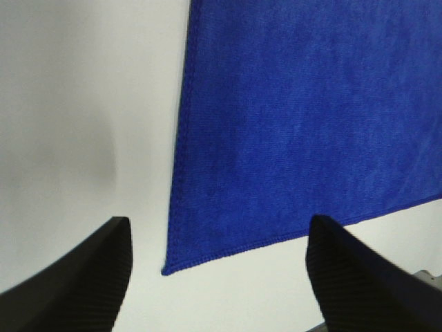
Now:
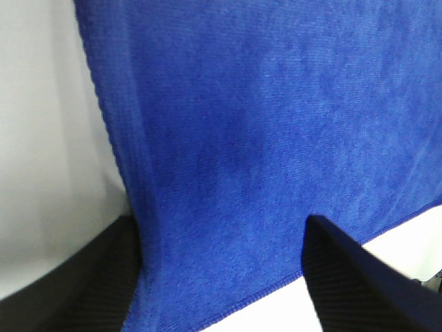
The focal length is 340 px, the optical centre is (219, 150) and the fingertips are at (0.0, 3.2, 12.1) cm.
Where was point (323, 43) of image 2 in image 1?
[346, 40]
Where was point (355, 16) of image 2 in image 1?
[369, 24]
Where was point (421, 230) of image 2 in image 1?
[428, 219]
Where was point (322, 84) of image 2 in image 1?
[346, 71]
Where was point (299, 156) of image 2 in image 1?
[328, 125]
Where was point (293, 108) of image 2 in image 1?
[324, 85]
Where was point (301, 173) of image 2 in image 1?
[329, 138]
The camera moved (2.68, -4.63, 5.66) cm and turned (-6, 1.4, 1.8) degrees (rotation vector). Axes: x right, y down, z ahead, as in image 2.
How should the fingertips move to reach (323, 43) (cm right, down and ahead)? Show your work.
In image 1: (346, 40)
Lens distortion: small
Corrected for the turn = (346, 40) rotated by (6, -1.4, -1.8) degrees = (337, -4)
Disparity in y = -4 - 43 = -47 px
Pixels from centre = -4 - 150 = -154 px
Depth = (focal length · move down - pixels from centre · move ahead) / disparity = (340 · (-4.63) - (-154) · 5.66) / (-47) = (-1574.2 - (-871.64)) / (-47) = -702.56 / (-47) = 14.9 cm
Right of the camera = (x - centre x) · depth / focal length = (323 - 219) · 14.9 / 340 = 4.6 cm
Down from the camera = (y - centre y) · depth / focal length = (43 - 150) · 14.9 / 340 = -4.7 cm
From the fingertips = (right, down, depth) - fingertips = (4.6, -4.7, 14.9) - (0.0, 3.2, 12.1) = (4.6, -7.9, 2.8) cm
Between the fingers? no
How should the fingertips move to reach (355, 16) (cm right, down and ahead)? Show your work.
In image 1: (369, 24)
Lens distortion: small
Corrected for the turn = (369, 24) rotated by (6, -1.4, -1.8) degrees = (361, -21)
Disparity in y = -21 - 16 = -37 px
Pixels from centre = -21 - 150 = -171 px
Depth = (focal length · move down - pixels from centre · move ahead) / disparity = (340 · (-4.63) - (-171) · 5.66) / (-37) = (-1574.2 - (-967.86)) / (-37) = -606.34 / (-37) = 16.4 cm
Right of the camera ≈ 6.4 cm
Down from the camera ≈ -6.3 cm
From the fingertips = (right, down, depth) - fingertips = (6.4, -6.3, 16.4) - (0.0, 3.2, 12.1) = (6.4, -9.5, 4.3) cm
Between the fingers? no
